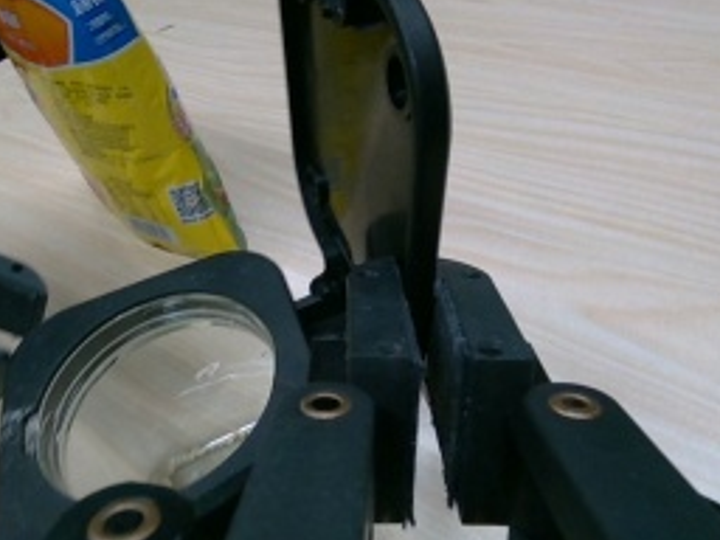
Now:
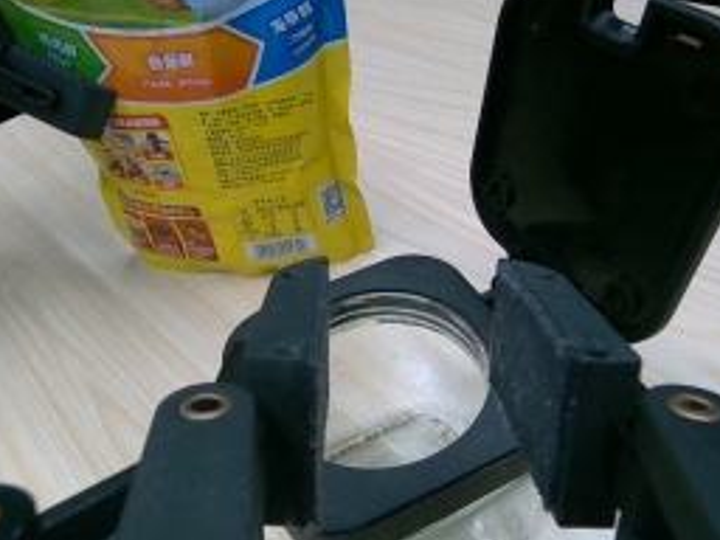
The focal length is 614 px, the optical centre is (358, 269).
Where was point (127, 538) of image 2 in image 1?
on the gripper
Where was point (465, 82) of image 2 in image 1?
hidden
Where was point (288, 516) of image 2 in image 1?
on the gripper
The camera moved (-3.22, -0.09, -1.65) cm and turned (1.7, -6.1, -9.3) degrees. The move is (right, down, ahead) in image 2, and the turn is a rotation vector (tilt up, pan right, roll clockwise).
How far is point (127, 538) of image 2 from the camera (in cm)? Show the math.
Same point in image 1: it moves with the camera, so can't triangulate
Estimated depth ≈ 5.1 cm
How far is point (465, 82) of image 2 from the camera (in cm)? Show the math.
Same point in image 1: hidden, so can't triangulate
Estimated depth ≈ 44.4 cm
